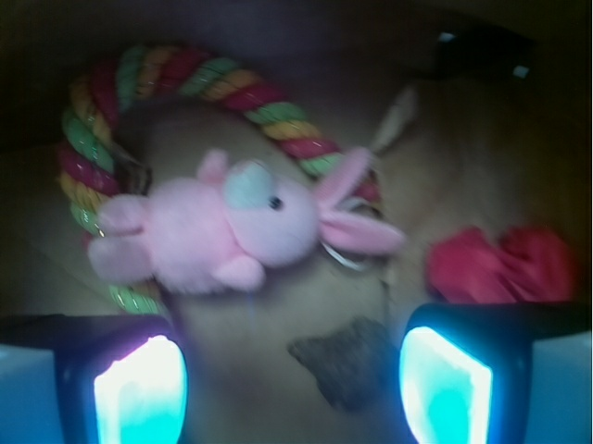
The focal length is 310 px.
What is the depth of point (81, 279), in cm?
12.8
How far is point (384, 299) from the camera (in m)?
0.137
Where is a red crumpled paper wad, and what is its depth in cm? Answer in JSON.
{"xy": [500, 263], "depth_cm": 10.4}
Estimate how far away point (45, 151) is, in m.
0.133
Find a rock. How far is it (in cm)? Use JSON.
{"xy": [348, 363], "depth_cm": 12.0}
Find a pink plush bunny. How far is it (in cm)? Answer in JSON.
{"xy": [227, 228], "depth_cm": 10.6}
